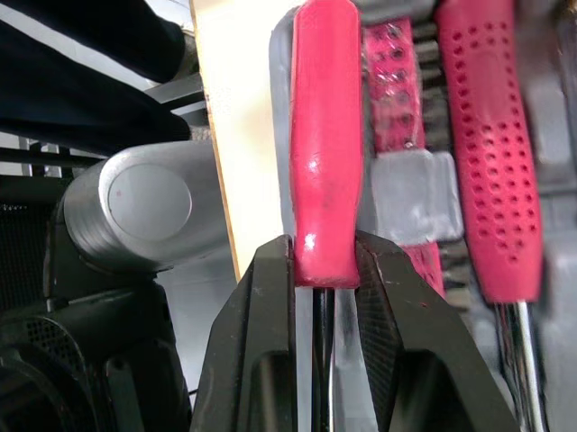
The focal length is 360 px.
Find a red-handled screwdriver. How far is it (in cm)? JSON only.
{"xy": [325, 153], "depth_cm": 8.6}
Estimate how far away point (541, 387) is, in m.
0.108
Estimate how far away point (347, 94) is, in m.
0.091
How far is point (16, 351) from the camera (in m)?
0.181
